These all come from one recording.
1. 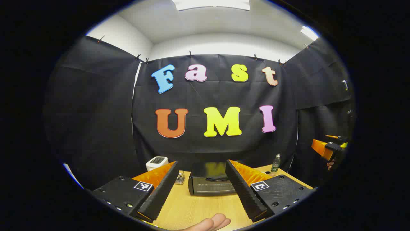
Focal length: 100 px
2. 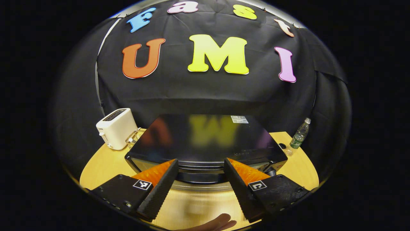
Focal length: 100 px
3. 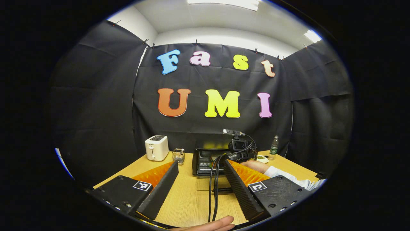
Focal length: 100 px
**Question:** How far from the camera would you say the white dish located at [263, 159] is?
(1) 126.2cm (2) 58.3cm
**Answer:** 2

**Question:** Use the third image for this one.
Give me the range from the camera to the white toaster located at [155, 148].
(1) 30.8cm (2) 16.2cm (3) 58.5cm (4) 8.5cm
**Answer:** 3

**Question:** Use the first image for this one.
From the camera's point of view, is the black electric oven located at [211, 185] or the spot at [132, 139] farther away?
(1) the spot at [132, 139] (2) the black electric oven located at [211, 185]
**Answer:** 1

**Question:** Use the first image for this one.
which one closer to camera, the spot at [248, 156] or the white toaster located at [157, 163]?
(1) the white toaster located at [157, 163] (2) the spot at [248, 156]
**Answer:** 1

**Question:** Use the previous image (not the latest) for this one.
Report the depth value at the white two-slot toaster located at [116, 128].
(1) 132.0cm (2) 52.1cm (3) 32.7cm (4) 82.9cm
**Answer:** 3

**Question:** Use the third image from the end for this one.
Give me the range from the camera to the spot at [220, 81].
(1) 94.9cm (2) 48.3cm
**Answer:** 1

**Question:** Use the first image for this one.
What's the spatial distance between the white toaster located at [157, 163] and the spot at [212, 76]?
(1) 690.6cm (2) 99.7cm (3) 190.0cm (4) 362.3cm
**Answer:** 2

